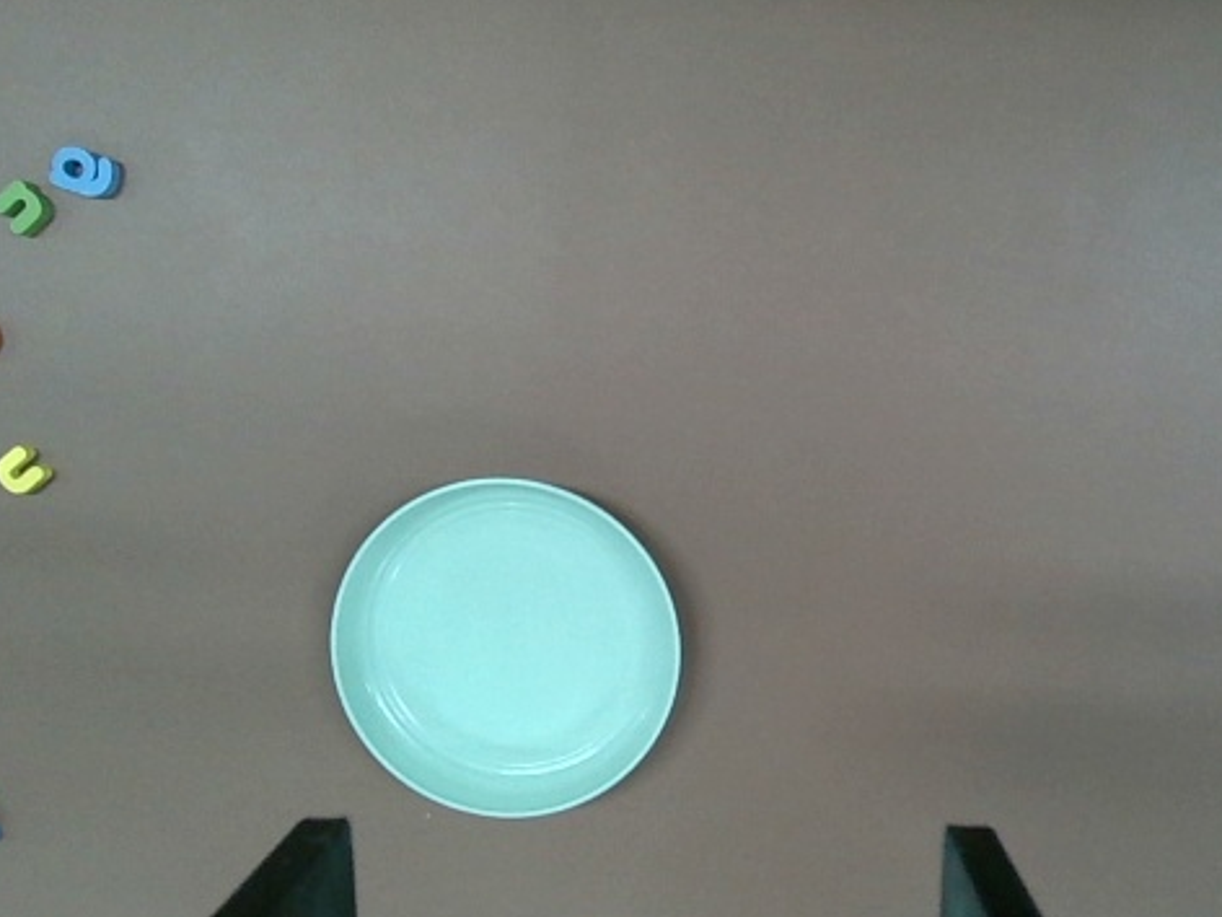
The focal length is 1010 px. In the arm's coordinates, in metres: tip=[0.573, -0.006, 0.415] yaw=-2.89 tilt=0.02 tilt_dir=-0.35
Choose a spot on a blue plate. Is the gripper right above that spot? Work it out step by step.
Blue plate: pixel (506, 648)
Where the gripper would land: (712, 512)
Error right in the image ~ -0.121 m
Error up in the image ~ -0.078 m
Image right, in the arm's axes = (cos(yaw), sin(yaw)) = (cos(-2.89), sin(-2.89)) = (-0.969, -0.249)
Image up, in the arm's axes = (-sin(yaw), cos(yaw)) = (0.249, -0.969)
Move = error right * image right + error up * image up = -0.121 * (-0.969, -0.249) + (-0.078) * (0.249, -0.969) = (0.098, 0.106) m
Goal = tip + move = (0.573, -0.006) + (0.098, 0.106) = (0.671, 0.100) m
Length of the move = sqrt(0.098**2 + 0.106**2) = 0.144 m
Lined up (within 0.02 m)? 0.144 >= 0.02, so no
